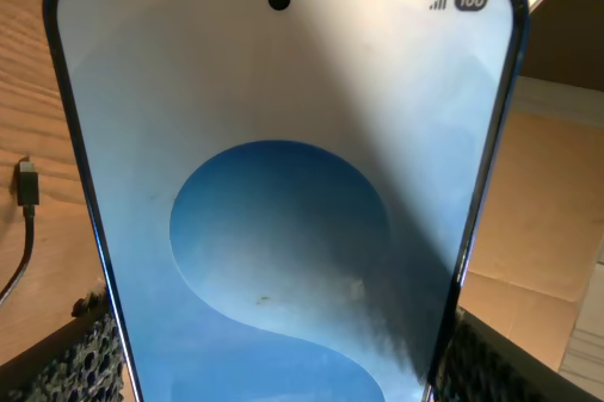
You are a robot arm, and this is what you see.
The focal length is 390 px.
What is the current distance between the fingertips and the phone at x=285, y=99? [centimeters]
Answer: 5.6
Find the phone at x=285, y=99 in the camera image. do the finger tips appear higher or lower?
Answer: lower
